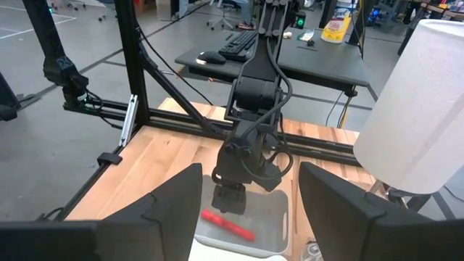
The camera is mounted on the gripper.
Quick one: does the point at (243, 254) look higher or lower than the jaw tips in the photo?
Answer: Lower.
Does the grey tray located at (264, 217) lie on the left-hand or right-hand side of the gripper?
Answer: Right.
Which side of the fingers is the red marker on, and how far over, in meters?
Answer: Left 0.041 metres.
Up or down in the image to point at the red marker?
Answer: Down.
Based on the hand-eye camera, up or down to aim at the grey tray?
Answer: Down.
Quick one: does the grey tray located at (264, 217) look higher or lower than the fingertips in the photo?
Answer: Lower.
